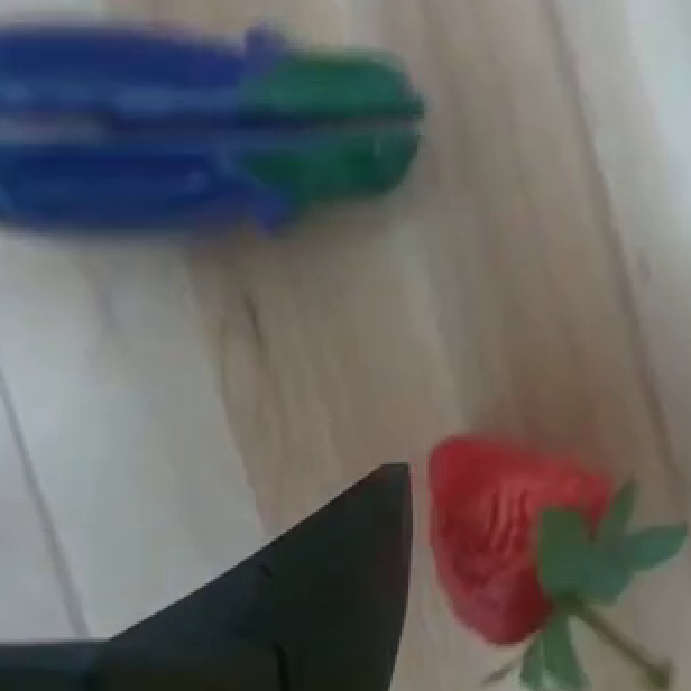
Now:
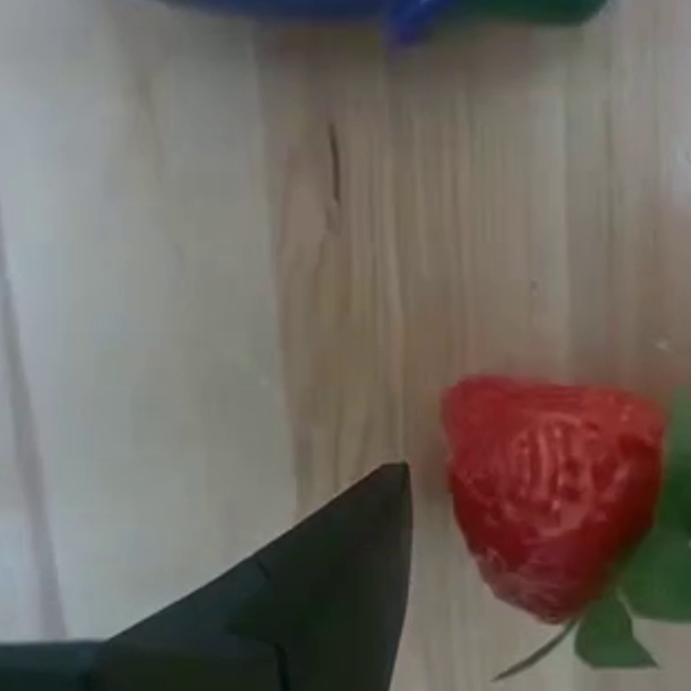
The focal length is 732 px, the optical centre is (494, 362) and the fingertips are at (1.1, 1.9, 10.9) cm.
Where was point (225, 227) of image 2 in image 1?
[184, 390]
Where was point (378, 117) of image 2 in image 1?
[279, 288]
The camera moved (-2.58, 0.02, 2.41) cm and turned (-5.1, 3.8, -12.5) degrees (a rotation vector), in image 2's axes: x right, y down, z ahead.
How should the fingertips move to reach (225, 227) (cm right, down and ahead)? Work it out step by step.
Match in image 1: (184, 390)
Lens distortion: small
With the camera's turn undone = (184, 390) rotated by (5.1, -3.8, 12.5) degrees = (132, 249)
Disparity in x = 132 − 225 = -93 px
Pixels from centre = 132 − 494 = -362 px
Depth = (focal length × move right − pixels from centre × move ahead) / disparity = (732 × (-2.58) − (-362) × 2.41) / (-93) = (-1888.56 − (-872.42)) / (-93) = -1016.14 / (-93) = 10.9 cm
Right of the camera = (x − centre x) × depth / focal length = (225 − 494) × 10.9 / 732 = -4.0 cm
Down from the camera = (y − centre y) × depth / focal length = (227 − 362) × 10.9 / 732 = -2.0 cm
Offset = (right, down, depth) − fingertips = (-4.0, -2.0, 10.9) − (1.1, 1.9, 10.9) = (-5.1, -3.9, 0.0) cm
Between the fingers? no
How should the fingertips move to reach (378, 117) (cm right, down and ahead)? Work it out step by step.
Match in image 1: (279, 288)
Lens distortion: small
With the camera's turn undone = (279, 288) rotated by (5.1, -3.8, 12.5) degrees = (251, 167)
Disparity in x = 251 − 378 = -127 px
Pixels from centre = 251 − 494 = -243 px
Depth = (focal length × move right − pixels from centre × move ahead) / disparity = (732 × (-2.58) − (-243) × 2.41) / (-127) = (-1888.56 − (-585.63)) / (-127) = -1302.93 / (-127) = 10.3 cm
Right of the camera = (x − centre x) × depth / focal length = (378 − 494) × 10.3 / 732 = -1.6 cm
Down from the camera = (y − centre y) × depth / focal length = (117 − 362) × 10.3 / 732 = -3.4 cm
Offset = (right, down, depth) − fingertips = (-1.6, -3.4, 10.3) − (1.1, 1.9, 10.9) = (-2.7, -5.3, -0.6) cm
Between the fingers? no
